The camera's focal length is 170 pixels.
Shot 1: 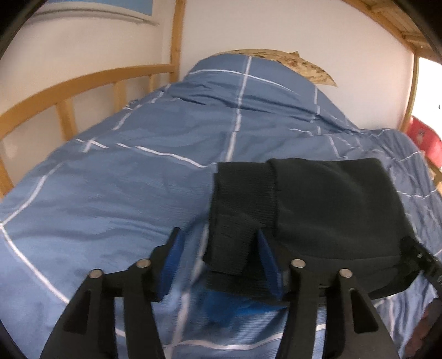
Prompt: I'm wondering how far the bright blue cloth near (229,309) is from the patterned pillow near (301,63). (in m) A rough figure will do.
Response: 0.88 meters

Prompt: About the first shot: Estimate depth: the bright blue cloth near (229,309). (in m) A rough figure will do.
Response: 0.12 meters

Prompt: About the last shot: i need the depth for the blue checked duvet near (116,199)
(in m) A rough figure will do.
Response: 0.22 meters

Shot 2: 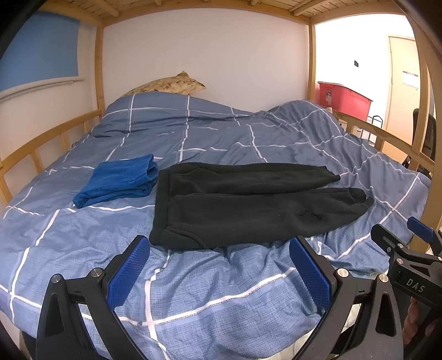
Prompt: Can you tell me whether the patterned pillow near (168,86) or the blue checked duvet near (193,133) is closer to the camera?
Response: the blue checked duvet

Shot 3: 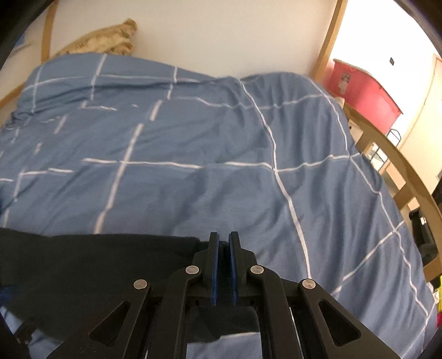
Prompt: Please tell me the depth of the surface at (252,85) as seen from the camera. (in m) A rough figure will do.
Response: 0.66 meters

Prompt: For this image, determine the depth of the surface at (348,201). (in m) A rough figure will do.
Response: 0.33 meters

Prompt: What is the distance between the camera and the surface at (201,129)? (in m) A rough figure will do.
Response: 0.39 meters

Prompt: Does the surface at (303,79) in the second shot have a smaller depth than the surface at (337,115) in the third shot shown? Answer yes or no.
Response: no

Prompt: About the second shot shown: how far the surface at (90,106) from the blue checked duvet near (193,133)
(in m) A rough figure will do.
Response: 1.11 meters

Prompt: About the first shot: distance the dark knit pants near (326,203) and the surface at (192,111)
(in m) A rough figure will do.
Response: 0.45 meters

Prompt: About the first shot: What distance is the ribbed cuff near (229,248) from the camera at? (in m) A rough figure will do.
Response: 0.10 meters

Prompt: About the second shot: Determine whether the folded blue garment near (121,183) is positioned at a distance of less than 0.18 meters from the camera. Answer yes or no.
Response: no

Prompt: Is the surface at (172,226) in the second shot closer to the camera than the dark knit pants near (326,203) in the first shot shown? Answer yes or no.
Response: no

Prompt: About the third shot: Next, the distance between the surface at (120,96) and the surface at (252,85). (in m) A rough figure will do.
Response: 0.55 meters

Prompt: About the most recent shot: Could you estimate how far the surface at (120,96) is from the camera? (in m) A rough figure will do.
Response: 0.44 meters

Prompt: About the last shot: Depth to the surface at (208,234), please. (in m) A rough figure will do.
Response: 0.24 meters

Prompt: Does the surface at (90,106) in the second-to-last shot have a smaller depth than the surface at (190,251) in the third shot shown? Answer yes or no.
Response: no

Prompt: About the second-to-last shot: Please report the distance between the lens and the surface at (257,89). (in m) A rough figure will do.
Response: 1.21 meters

